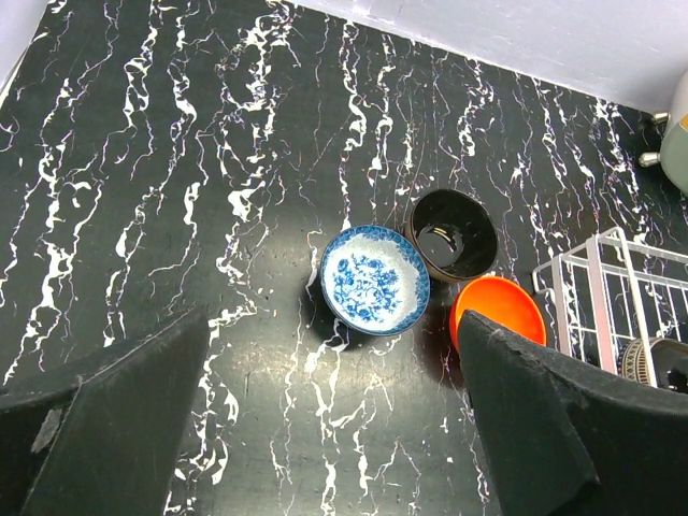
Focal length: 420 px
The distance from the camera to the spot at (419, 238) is 51.7 centimetres.
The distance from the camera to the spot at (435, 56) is 66.2 centimetres.
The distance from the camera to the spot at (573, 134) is 68.9 centimetres.
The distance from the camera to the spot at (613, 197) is 66.2 centimetres.
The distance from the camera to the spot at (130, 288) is 40.8 centimetres.
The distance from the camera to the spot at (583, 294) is 57.1 centimetres.
